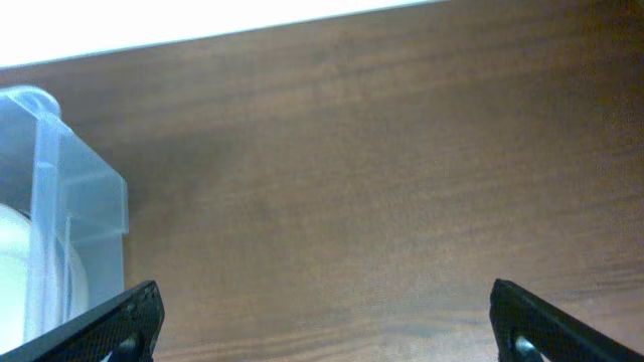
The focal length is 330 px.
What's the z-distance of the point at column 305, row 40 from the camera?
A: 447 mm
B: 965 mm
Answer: A
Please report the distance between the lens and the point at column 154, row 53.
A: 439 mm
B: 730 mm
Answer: A
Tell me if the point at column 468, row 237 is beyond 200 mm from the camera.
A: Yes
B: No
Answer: A
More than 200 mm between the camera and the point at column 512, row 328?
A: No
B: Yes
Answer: A
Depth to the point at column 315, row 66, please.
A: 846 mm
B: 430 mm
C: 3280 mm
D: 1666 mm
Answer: B
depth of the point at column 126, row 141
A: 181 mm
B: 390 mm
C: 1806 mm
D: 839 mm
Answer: B
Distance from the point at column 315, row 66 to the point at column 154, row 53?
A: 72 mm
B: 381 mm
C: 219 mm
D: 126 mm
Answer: C
